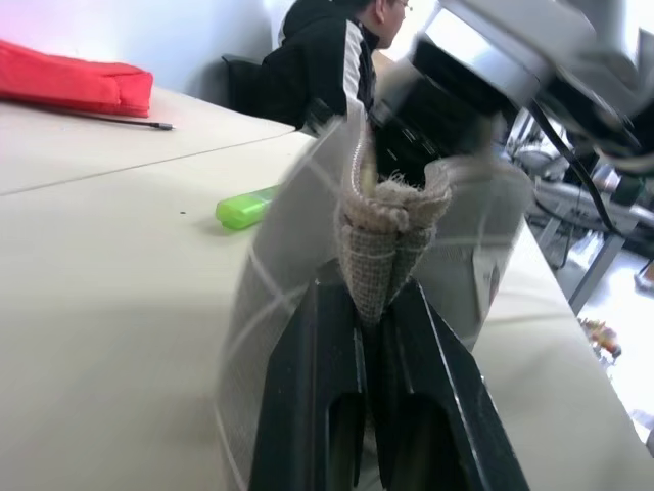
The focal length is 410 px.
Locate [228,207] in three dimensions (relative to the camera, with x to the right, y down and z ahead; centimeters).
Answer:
(-6.9, -2.9, 29.6)

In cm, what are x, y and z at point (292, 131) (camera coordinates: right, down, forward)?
(-5.7, -21.4, 75.0)

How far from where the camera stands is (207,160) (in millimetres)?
448

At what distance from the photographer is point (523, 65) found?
11.4 centimetres

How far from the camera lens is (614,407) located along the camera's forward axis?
0.745 feet

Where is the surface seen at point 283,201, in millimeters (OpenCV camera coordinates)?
(-11, -13, 115)

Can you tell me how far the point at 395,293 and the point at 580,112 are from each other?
0.341 feet

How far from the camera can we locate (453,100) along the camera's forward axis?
0.141 metres

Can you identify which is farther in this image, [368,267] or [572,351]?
[572,351]

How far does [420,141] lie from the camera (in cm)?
15.3

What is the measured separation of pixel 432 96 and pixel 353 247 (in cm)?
10.1

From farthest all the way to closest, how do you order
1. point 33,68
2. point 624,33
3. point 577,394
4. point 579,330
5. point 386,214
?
point 33,68 → point 579,330 → point 577,394 → point 624,33 → point 386,214

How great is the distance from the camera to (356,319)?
6.6cm

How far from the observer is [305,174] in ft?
0.372

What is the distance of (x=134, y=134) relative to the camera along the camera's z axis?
1.529 feet

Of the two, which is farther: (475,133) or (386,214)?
(475,133)

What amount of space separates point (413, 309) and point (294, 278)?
42 mm

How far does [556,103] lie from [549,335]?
0.215 m

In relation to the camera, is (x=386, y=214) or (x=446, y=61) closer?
(x=386, y=214)

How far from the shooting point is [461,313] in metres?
0.122

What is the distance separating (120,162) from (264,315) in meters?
0.327

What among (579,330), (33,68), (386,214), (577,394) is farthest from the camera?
(33,68)

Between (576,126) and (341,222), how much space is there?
0.359ft
